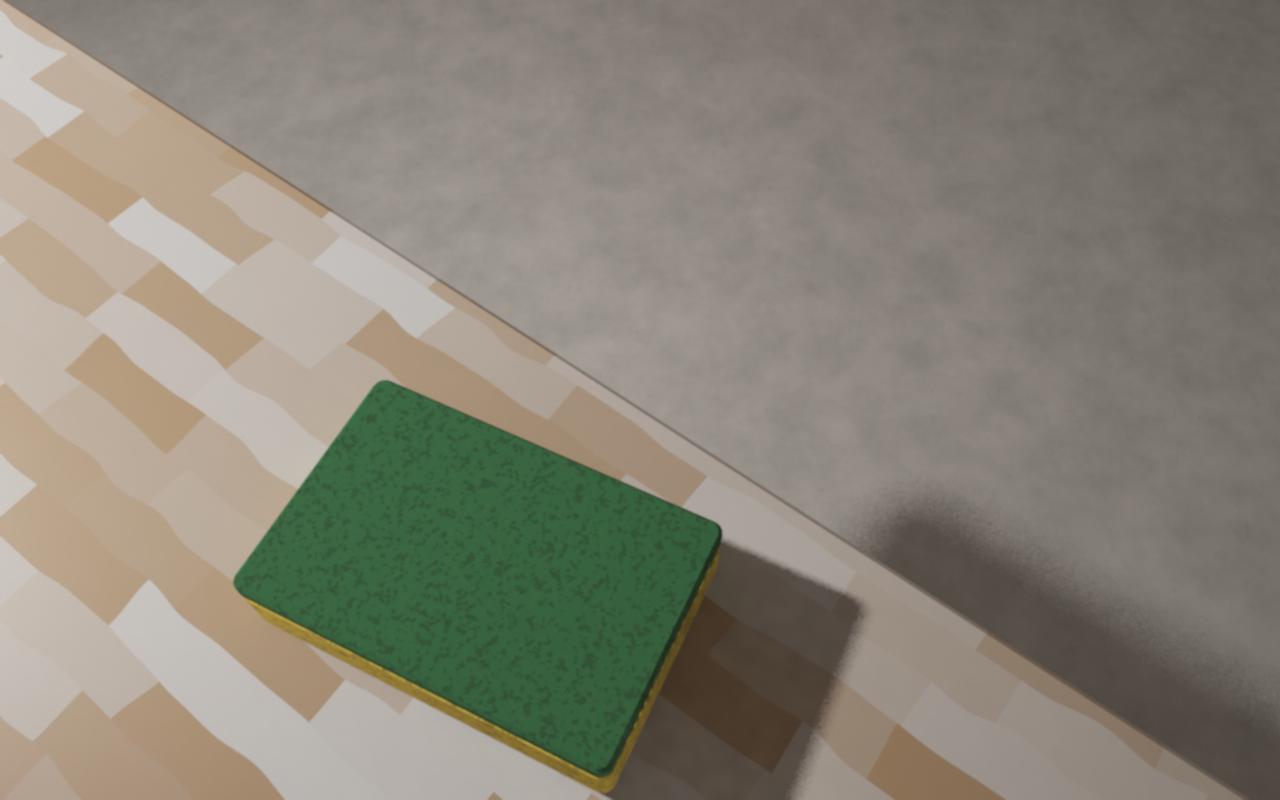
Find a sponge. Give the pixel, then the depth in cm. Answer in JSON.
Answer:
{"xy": [487, 579], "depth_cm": 25.4}

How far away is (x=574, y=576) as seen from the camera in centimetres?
25.5

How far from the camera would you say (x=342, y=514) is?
26.3 cm

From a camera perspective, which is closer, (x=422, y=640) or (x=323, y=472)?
(x=422, y=640)

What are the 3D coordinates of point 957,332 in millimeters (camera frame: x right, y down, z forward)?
(378, -80, 1208)

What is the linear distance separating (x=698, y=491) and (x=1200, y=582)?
0.950m

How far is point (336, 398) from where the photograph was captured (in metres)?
0.312

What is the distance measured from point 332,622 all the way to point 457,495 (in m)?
0.044

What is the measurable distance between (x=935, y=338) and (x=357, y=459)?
40.51 inches

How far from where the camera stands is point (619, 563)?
0.841ft

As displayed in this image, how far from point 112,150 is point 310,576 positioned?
0.206 metres

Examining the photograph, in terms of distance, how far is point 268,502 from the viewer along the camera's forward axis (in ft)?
0.965

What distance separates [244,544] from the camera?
28.7 cm

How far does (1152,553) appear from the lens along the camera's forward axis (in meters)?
1.062

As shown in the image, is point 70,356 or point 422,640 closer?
point 422,640

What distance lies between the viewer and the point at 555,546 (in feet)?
0.849

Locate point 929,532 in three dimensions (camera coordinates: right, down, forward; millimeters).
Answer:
(307, 140, 1074)
